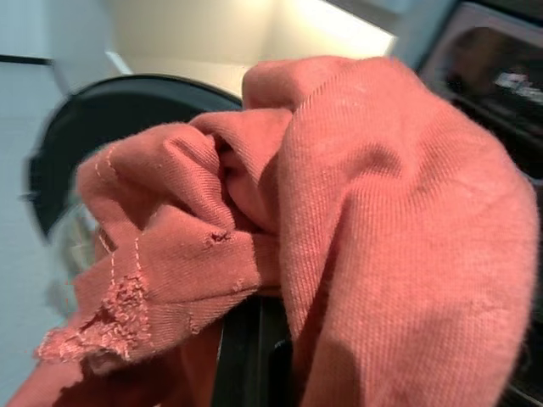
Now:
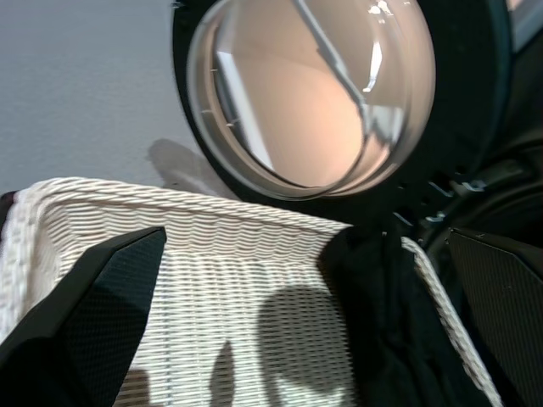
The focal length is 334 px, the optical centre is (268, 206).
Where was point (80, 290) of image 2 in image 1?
on the gripper
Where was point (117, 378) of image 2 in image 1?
on the gripper
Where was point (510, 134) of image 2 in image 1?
hidden
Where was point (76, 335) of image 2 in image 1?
on the gripper
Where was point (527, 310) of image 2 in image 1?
on the gripper
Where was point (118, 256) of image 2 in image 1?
on the gripper
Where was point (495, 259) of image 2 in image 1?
on the gripper
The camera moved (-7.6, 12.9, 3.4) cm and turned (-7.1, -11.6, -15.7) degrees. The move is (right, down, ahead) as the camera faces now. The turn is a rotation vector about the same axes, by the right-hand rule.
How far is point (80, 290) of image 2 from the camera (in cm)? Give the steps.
Same point in image 1: it moves with the camera, so can't triangulate
Depth ≈ 7.1 cm
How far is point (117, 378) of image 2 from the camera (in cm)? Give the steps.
Same point in image 1: it moves with the camera, so can't triangulate
Depth ≈ 8.0 cm
